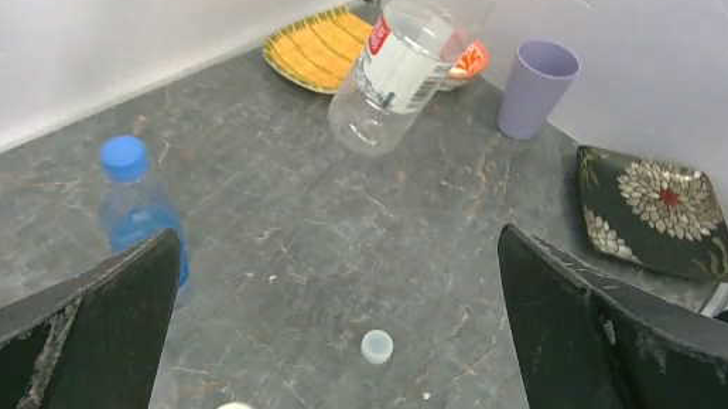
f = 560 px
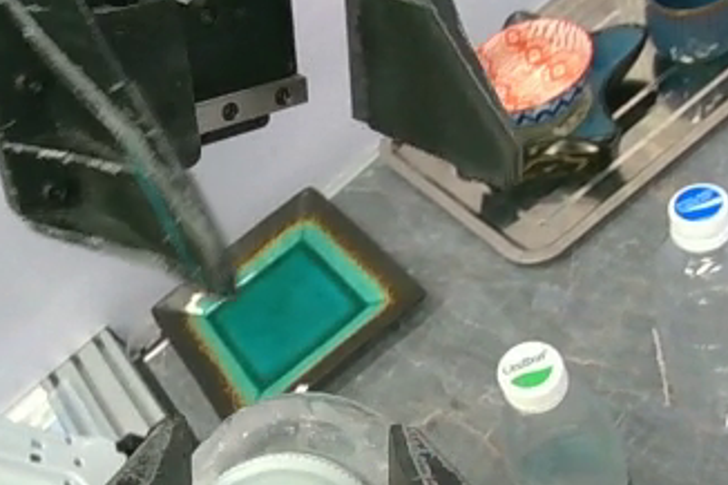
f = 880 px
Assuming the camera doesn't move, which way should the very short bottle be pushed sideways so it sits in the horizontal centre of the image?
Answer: Left
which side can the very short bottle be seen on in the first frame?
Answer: Left
